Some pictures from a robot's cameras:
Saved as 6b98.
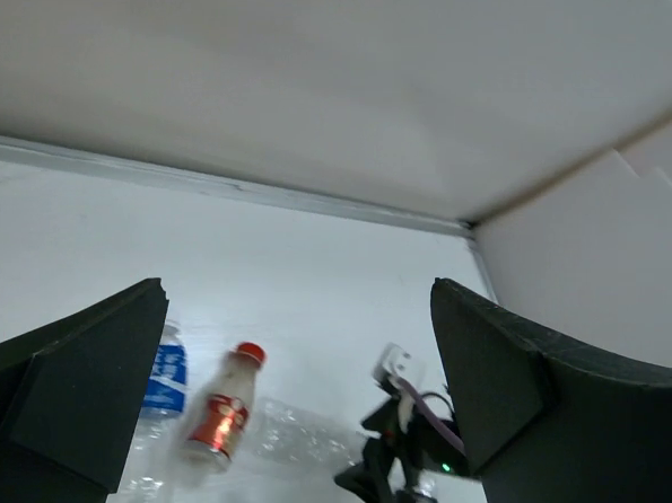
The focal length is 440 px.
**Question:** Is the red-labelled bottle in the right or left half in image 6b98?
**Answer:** left

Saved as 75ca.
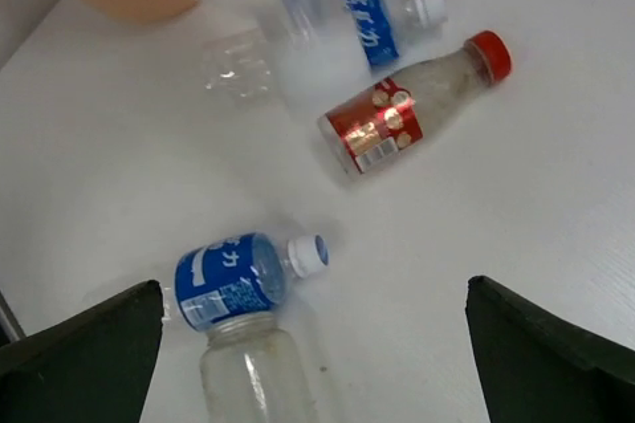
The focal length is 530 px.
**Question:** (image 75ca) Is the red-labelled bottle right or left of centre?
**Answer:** right

